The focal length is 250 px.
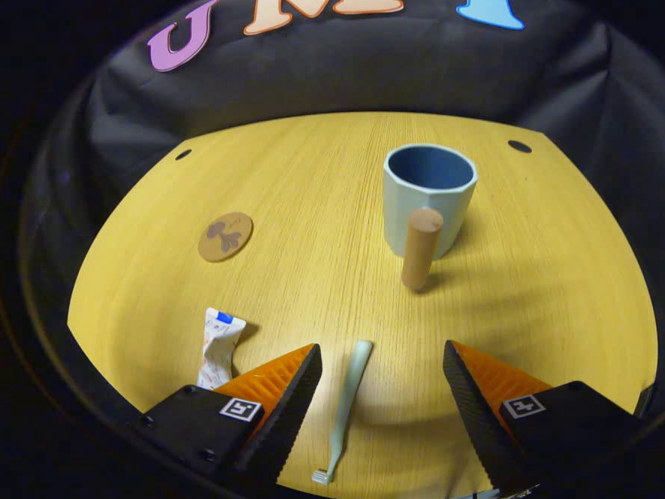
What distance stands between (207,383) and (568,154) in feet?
3.308

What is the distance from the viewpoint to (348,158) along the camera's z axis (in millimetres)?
373

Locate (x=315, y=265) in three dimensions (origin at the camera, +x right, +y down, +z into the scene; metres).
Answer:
(-0.018, 0.019, 0.252)

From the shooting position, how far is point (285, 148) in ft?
1.435

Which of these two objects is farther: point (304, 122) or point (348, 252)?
point (304, 122)

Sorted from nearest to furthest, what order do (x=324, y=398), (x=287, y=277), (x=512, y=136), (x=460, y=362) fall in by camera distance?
1. (x=460, y=362)
2. (x=324, y=398)
3. (x=287, y=277)
4. (x=512, y=136)

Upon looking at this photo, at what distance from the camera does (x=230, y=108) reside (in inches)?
21.34

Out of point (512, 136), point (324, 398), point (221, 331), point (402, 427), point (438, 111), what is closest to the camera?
point (402, 427)

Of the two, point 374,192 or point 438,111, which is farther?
point 438,111

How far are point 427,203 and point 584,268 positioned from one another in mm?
248

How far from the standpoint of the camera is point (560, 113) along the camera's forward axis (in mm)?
325

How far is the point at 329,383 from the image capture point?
0.176 meters

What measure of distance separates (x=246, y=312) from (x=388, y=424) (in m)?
0.179

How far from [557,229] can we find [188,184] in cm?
65.9

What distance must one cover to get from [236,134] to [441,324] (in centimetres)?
68.6

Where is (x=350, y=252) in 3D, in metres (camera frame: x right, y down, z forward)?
(0.019, 0.004, 0.255)

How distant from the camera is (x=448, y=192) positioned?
0.498 ft

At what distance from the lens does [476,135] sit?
38.6 centimetres

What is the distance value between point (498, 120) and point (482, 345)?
631 millimetres

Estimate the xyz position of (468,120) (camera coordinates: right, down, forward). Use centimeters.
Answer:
(31.0, -36.3, 43.8)

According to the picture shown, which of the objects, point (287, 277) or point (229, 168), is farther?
point (229, 168)

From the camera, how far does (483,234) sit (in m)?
0.236

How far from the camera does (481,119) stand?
44.9 cm
